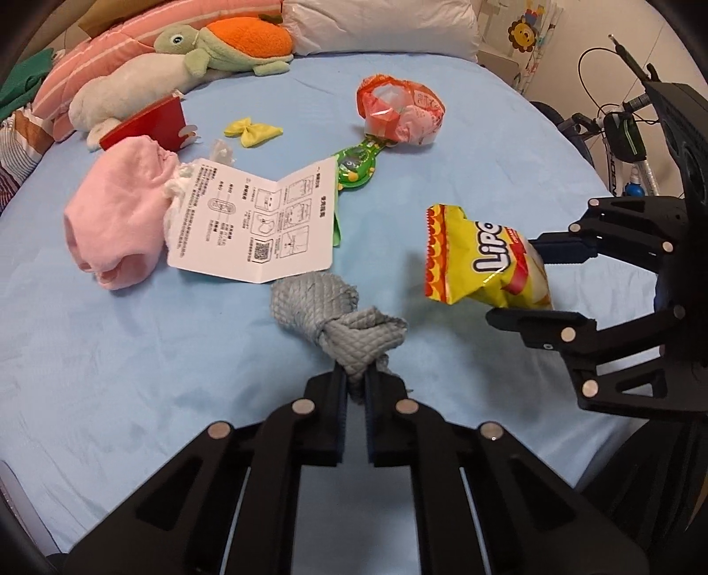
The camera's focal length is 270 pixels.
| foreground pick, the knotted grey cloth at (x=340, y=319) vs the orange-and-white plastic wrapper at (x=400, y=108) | the knotted grey cloth |
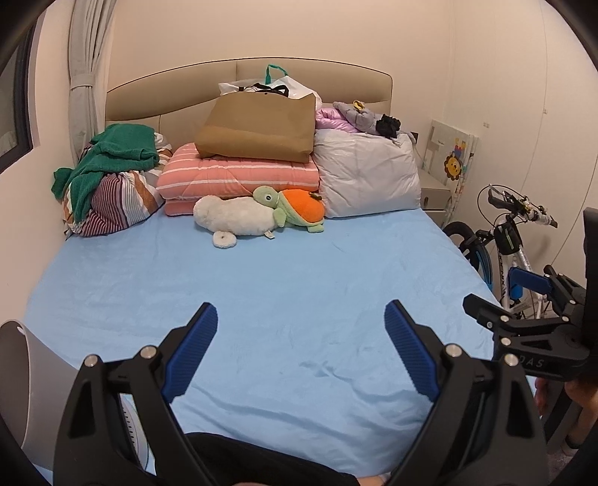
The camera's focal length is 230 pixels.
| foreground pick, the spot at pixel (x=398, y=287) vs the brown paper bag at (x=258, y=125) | the spot at pixel (x=398, y=287) |
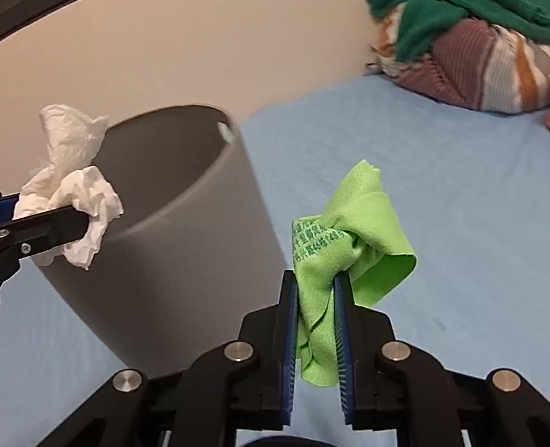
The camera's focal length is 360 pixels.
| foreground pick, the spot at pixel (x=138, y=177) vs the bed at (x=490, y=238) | the spot at pixel (x=138, y=177) |
